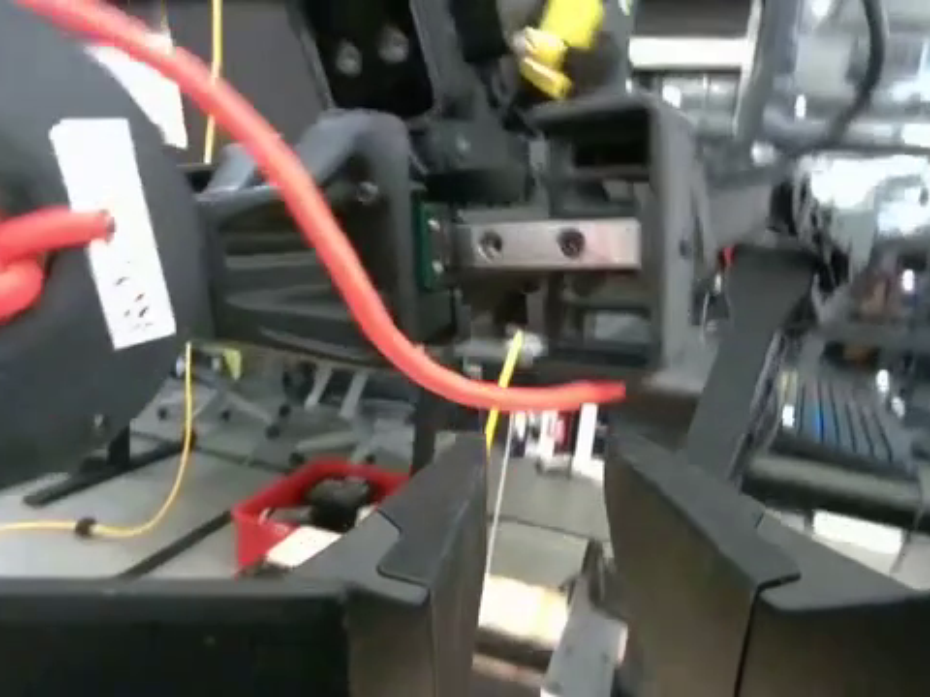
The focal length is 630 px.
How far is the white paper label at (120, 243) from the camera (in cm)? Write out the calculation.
Physical span ~ 3.3 cm
Endpoints: (86, 119), (147, 341)
Span in pixels = sqrt((147 - 86)**2 + (341 - 119)**2) = 230 px
Distance from the camera = focal length * physical span / span in pixels = 630 * 3.3 / 230 = 9.0 cm
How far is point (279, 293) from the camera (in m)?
0.14
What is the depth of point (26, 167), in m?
0.08
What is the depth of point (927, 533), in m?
0.70
